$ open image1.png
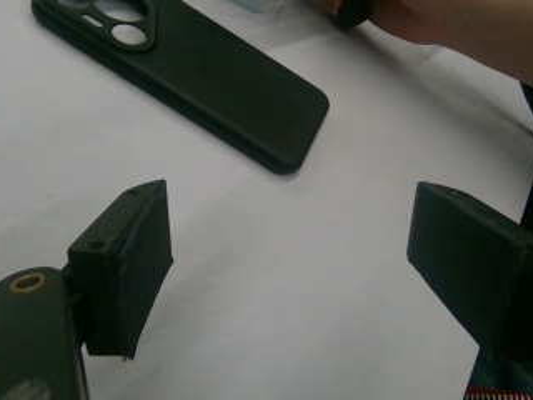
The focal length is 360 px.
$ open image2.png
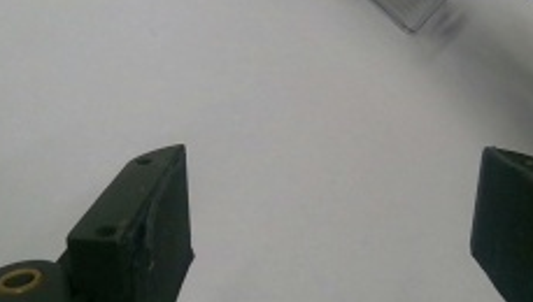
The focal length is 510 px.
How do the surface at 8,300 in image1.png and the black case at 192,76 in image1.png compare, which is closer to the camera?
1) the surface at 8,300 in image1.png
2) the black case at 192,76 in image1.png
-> 1
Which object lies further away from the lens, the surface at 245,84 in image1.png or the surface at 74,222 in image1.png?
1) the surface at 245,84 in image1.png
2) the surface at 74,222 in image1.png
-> 1
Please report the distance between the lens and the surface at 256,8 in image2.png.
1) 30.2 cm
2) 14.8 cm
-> 1
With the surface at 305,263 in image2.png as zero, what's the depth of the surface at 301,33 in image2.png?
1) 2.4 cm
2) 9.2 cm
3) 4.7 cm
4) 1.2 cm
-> 2
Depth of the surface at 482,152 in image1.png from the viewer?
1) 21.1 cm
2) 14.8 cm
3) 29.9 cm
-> 3
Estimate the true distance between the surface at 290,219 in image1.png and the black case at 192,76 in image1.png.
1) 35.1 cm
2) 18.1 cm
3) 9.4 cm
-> 3
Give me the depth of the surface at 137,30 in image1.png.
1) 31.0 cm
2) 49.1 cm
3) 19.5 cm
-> 3
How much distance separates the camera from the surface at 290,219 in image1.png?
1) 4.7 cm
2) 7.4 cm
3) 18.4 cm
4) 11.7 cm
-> 3
